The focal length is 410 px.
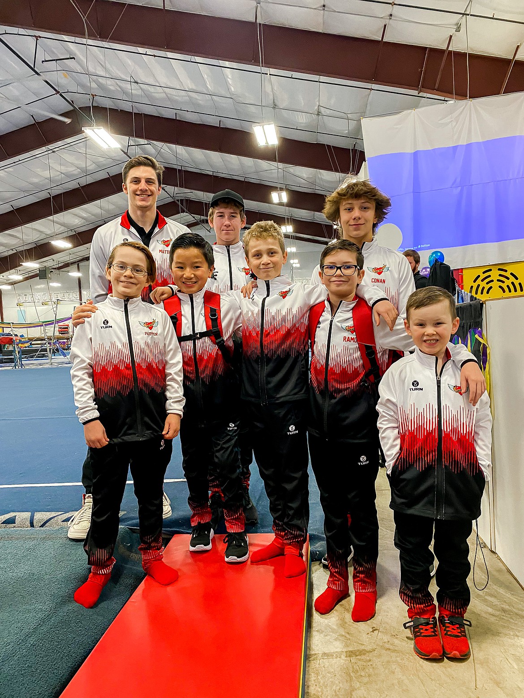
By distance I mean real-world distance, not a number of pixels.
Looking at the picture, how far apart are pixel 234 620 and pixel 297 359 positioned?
3.64ft

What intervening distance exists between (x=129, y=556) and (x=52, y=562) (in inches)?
15.0

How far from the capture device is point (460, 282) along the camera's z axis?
5230 mm

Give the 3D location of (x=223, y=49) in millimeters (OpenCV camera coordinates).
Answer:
(-537, -4202, 5742)

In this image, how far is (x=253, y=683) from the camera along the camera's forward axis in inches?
52.7

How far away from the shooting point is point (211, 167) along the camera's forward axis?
41.1ft

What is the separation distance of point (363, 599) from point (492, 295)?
15.1 ft

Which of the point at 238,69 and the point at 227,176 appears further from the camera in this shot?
the point at 227,176

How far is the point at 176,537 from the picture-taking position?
2359 millimetres

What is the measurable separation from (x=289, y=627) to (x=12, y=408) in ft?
21.5

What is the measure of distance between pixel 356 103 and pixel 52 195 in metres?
11.0

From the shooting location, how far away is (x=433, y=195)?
5.18 m

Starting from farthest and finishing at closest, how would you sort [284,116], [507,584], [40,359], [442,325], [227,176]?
[40,359] → [227,176] → [284,116] → [507,584] → [442,325]

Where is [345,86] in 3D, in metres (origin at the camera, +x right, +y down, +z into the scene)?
(1.38, -4.31, 6.72)

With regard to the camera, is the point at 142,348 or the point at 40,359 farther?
the point at 40,359

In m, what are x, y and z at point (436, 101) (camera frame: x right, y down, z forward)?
(2.95, -4.18, 6.92)

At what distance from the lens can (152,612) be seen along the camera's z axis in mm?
1689

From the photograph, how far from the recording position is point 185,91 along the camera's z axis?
26.3 ft

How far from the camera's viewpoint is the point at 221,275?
2.61 meters

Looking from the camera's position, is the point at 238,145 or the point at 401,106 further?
the point at 238,145

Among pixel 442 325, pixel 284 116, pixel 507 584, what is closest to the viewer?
pixel 442 325

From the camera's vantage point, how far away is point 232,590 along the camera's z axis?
181 centimetres

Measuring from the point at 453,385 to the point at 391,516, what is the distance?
61.2 inches
